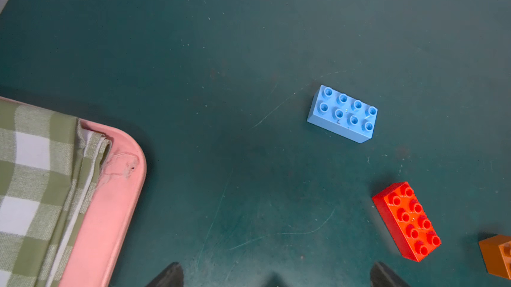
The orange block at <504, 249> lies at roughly 20 centimetres from the camera.
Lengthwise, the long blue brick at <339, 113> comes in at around 6 centimetres.
